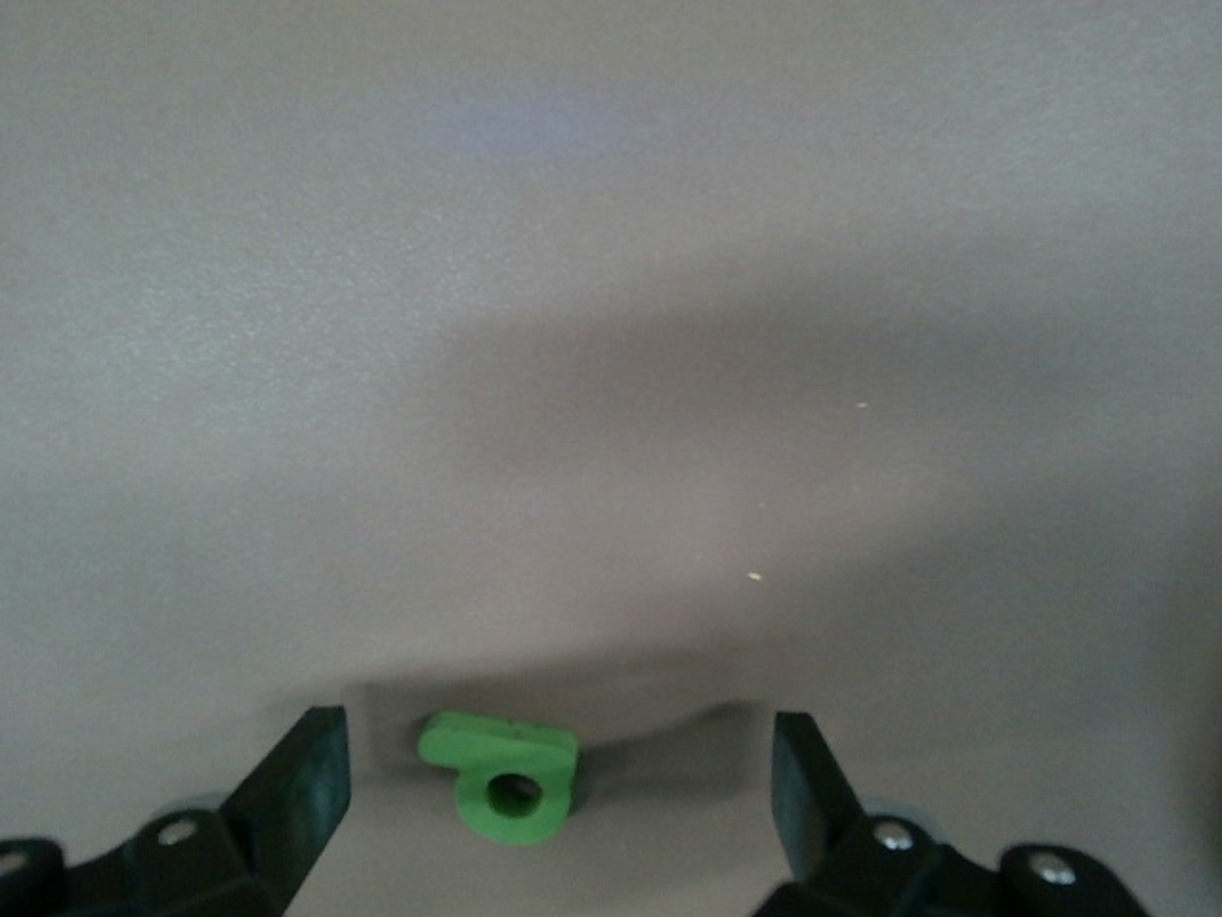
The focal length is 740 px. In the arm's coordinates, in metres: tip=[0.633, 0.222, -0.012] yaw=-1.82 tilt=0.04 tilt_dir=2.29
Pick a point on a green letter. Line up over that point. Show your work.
Green letter: pixel (506, 776)
Going straight down, the gripper lands at: (567, 730)
Offset right in the picture ≈ -0.012 m
Offset up in the picture ≈ -0.006 m
Picture right, in the arm's axes = (cos(yaw), sin(yaw)) = (cos(-1.82), sin(-1.82)) = (-0.247, -0.969)
Picture up, in the arm's axes = (-sin(yaw), cos(yaw)) = (0.969, -0.247)
Move = offset right * picture right + offset up * picture up = -0.012 * (-0.247, -0.969) + (-0.006) * (0.969, -0.247) = (-0.003, 0.013) m
New position = tip + move = (0.633, 0.222) + (-0.003, 0.013) = (0.630, 0.235) m
Length of the move = sqrt((-0.003)^2 + 0.013^2) = 0.013 m
Lined up already (within 0.02 m)? 0.013 < 0.02, so yes
